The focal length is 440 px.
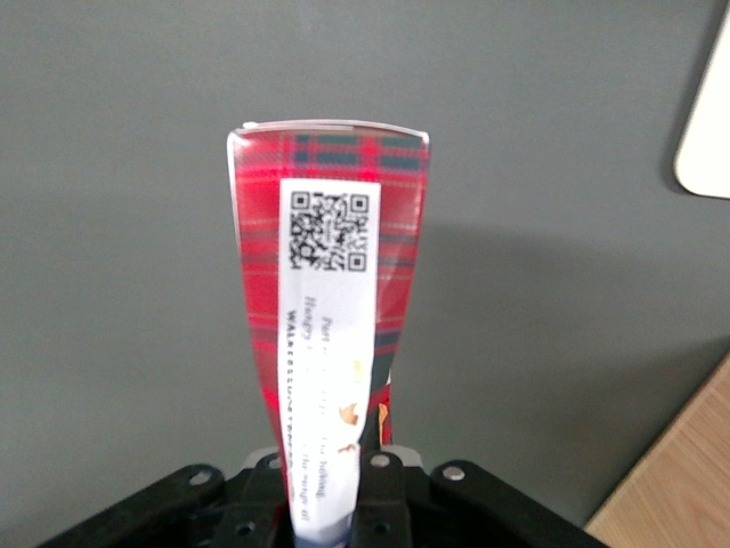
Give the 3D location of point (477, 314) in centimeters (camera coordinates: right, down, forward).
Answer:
(13.1, 4.1, 53.1)

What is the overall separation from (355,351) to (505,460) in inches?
23.90

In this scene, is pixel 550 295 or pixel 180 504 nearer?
pixel 180 504

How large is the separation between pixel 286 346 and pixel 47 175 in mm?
565

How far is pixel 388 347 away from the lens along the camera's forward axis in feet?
0.27

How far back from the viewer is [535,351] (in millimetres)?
543

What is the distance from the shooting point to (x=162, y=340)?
1.872 feet

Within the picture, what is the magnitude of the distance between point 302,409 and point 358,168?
44 mm

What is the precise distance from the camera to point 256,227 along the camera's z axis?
0.08 metres

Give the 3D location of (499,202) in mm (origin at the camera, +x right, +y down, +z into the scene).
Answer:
(143, -85, 484)

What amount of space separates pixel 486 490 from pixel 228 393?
21.48 inches

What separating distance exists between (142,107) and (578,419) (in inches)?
25.27

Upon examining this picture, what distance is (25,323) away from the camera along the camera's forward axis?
0.57 m

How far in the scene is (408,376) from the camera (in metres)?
0.57

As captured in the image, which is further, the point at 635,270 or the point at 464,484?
the point at 635,270

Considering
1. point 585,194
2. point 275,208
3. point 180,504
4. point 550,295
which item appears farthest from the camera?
point 550,295

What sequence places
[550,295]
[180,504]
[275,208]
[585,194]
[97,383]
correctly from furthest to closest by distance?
[97,383]
[550,295]
[585,194]
[180,504]
[275,208]

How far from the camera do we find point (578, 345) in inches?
21.14

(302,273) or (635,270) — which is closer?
(302,273)

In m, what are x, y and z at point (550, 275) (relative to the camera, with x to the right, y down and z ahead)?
(0.210, -0.005, 0.509)

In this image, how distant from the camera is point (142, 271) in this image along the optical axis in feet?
1.76

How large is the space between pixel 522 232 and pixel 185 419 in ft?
1.67

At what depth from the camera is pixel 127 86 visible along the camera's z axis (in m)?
0.46
